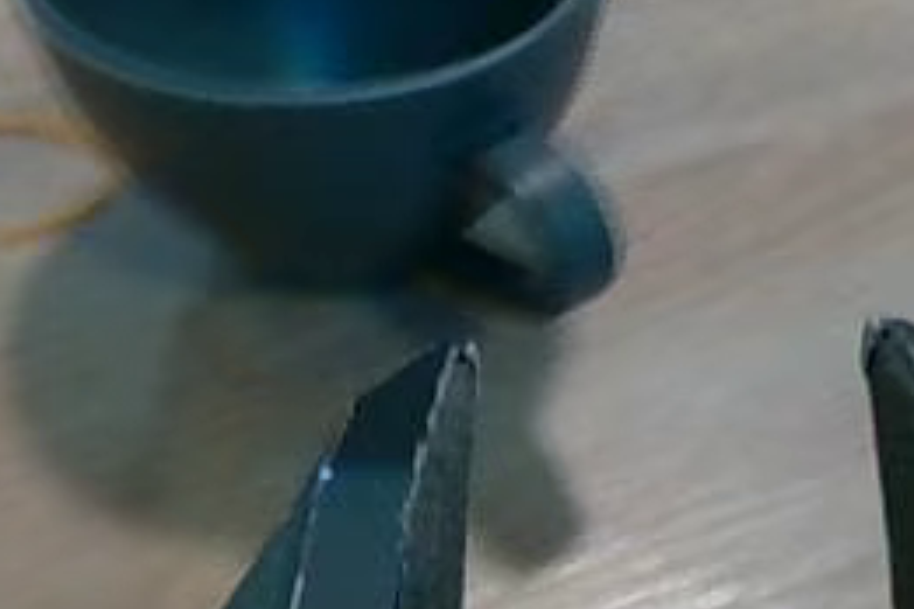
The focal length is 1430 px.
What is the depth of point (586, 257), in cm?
20.0
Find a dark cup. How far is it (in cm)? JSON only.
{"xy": [313, 8], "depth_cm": 27.0}
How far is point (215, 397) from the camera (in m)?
0.233
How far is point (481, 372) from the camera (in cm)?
23.8
